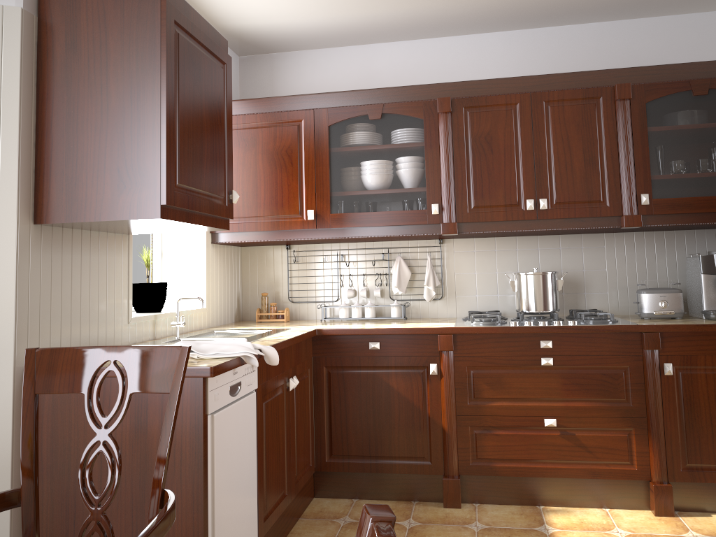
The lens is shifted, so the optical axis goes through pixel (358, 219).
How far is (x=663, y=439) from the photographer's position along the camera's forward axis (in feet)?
8.83

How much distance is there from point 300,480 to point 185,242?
4.37ft

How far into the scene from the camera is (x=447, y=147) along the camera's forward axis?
121 inches

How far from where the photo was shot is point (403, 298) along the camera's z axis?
3.54 meters

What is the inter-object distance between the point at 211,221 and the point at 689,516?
7.72ft

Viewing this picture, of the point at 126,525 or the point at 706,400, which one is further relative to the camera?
the point at 706,400

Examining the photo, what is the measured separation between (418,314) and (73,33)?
7.49 feet

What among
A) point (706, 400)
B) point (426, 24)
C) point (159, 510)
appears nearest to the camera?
point (159, 510)

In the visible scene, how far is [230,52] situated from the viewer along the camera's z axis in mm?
3716

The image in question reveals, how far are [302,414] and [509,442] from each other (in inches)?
37.5

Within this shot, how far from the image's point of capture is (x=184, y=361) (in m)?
1.17

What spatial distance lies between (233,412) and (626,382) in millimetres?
1777

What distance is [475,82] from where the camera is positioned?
3.13 meters

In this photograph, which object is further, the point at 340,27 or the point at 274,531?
the point at 340,27

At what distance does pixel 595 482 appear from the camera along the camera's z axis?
2765 millimetres

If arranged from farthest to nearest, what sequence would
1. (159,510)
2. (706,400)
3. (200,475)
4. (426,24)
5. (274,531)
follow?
(426,24) > (706,400) > (274,531) > (200,475) > (159,510)

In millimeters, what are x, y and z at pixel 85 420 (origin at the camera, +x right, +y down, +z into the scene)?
(-820, 606, 1860)

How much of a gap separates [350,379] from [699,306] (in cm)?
172

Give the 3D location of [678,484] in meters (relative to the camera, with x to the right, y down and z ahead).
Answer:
(1.40, 1.16, 2.70)

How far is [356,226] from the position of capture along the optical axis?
3.16 m

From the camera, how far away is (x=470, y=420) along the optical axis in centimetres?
286

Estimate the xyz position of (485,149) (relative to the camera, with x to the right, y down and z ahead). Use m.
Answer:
(0.63, -0.35, 3.07)

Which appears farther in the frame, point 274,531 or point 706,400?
point 706,400
